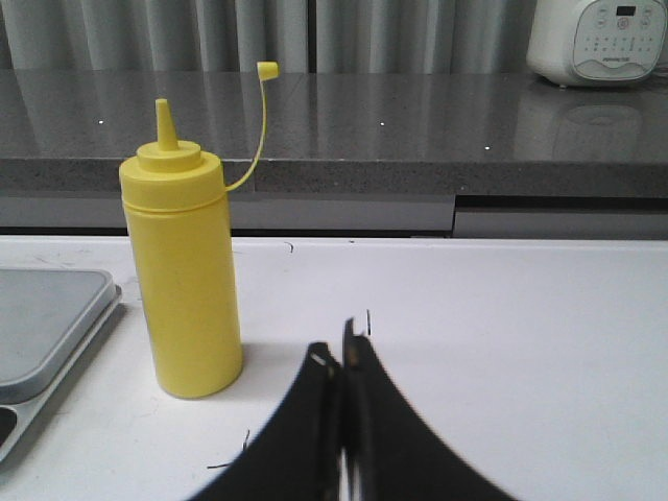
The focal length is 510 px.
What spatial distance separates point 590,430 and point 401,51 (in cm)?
93.6

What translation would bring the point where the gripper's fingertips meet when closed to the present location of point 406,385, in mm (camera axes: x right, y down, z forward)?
(52, 76, 261)

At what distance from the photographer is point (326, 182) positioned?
56.0cm

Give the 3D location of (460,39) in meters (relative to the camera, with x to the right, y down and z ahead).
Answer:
(0.278, -0.426, 1.108)

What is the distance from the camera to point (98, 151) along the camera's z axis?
581mm

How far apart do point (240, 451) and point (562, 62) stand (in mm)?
835

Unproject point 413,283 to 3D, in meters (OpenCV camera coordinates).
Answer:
(0.082, 0.044, 0.507)

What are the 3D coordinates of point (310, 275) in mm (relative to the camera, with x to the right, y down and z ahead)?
(-21, 37, 523)

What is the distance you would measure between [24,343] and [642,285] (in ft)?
1.753

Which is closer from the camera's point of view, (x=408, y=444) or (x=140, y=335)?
(x=408, y=444)

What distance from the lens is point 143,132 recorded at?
657 millimetres

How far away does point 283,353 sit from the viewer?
41.2cm

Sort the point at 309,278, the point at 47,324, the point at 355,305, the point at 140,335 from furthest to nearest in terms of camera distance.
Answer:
the point at 309,278
the point at 355,305
the point at 140,335
the point at 47,324

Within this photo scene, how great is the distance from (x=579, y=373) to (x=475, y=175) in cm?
23.4

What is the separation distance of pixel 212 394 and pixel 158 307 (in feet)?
0.267

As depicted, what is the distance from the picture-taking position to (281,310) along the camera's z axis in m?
0.467

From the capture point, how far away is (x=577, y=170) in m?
0.540

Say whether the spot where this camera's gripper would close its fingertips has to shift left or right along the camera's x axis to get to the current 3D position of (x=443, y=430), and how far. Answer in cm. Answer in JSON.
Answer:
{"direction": "right", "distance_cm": 7.0}

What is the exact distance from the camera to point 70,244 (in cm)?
58.3

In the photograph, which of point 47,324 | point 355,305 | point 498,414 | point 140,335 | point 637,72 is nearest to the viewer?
point 498,414

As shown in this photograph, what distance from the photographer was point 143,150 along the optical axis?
31.2cm

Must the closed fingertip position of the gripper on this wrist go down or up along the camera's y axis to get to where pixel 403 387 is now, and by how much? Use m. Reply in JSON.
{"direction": "down", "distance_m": 0.077}

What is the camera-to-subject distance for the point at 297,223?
598 mm

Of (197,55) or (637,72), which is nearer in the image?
(637,72)

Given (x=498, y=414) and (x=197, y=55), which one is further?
(x=197, y=55)

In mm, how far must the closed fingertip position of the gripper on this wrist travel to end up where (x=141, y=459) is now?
259

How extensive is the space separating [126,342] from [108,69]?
35.15 inches
